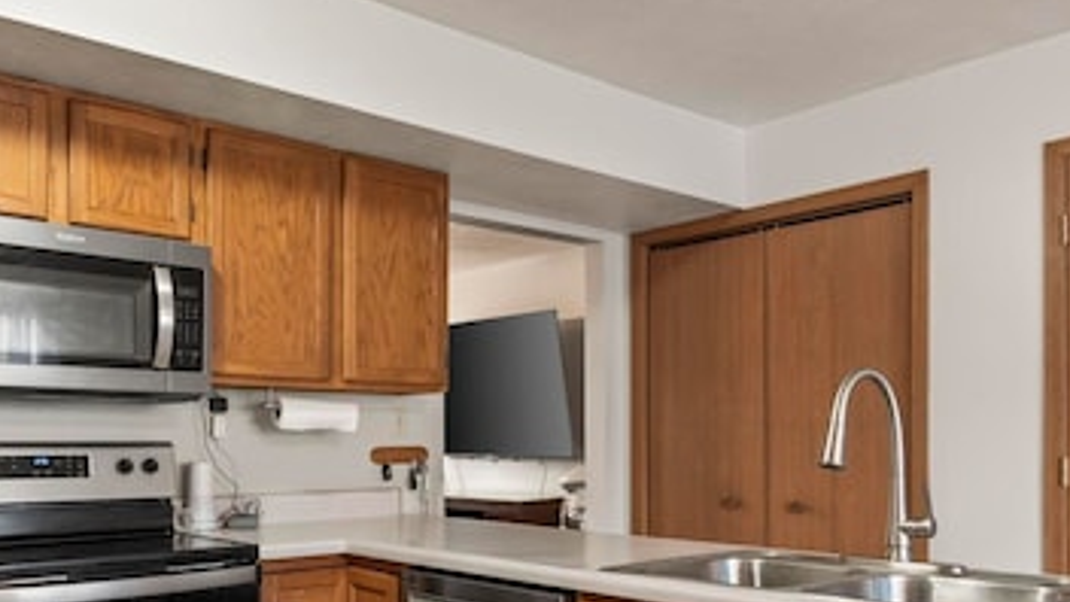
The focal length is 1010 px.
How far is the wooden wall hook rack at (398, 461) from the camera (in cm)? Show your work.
Opposite edges: (369, 459), (429, 459)
True size ≈ 22.2 cm
Size in the image = 429 - 369 = 60 px
Distance = focal length * true size / size in the image = 1010 * 22.2 / 60 = 373.7 cm
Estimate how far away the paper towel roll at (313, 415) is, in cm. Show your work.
Opposite edges: (269, 413), (358, 419)
True size ≈ 29.7 cm
Size in the image = sqrt((358 - 269)^2 + (419 - 413)^2) = 89 px
Distance = focal length * true size / size in the image = 1010 * 29.7 / 89 = 337.0 cm
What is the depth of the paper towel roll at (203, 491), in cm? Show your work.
Opposite edges: (197, 460), (201, 531)
True size ≈ 21.9 cm
Size in the image = sqrt((201 - 197)^2 + (531 - 460)^2) = 71 px
Distance = focal length * true size / size in the image = 1010 * 21.9 / 71 = 311.5 cm
